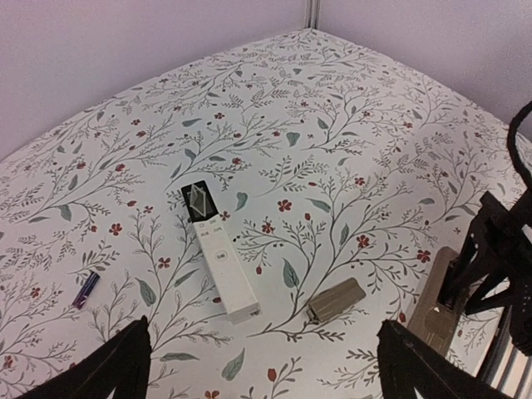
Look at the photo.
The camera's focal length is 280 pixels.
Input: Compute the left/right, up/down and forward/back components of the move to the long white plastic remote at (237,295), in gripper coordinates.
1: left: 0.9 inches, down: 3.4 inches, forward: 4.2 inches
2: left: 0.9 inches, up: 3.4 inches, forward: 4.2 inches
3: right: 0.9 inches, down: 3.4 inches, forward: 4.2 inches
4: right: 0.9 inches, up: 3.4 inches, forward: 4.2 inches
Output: 1: left: 0.9 inches, down: 3.4 inches, forward: 4.2 inches
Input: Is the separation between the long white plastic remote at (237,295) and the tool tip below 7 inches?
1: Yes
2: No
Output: 1: Yes
